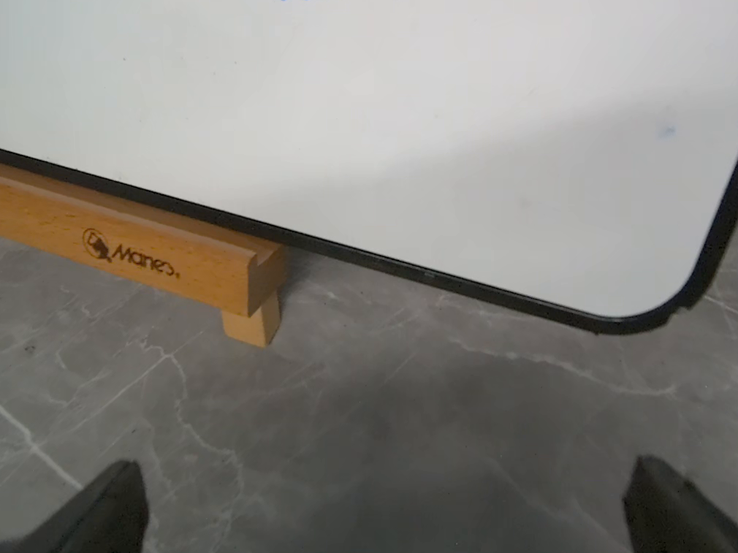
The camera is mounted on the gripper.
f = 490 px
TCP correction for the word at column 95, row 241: 0.096 m left, 0.004 m up
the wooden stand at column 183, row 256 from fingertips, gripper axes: 0.062 m left, 0.005 m up, 0.071 m forward
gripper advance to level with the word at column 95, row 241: 0.081 m
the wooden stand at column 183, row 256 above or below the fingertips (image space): above
